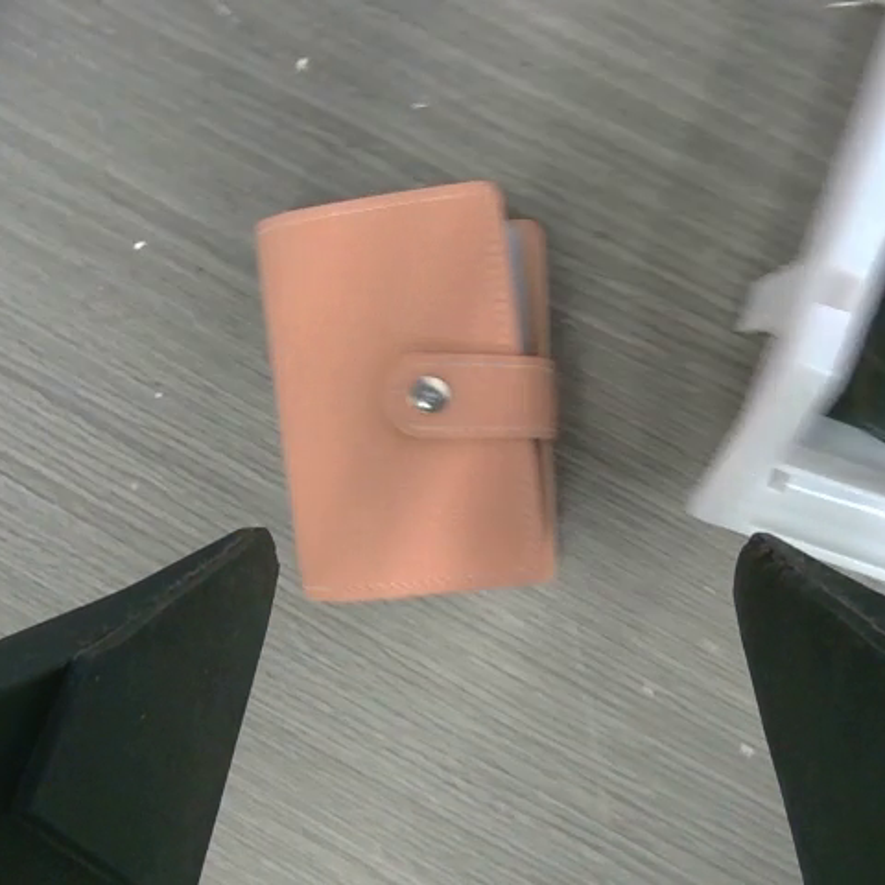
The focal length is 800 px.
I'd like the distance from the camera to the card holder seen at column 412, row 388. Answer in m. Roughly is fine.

Approximately 0.20 meters

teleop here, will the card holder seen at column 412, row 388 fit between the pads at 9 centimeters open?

Yes

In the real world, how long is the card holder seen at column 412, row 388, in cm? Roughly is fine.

Approximately 10 centimeters

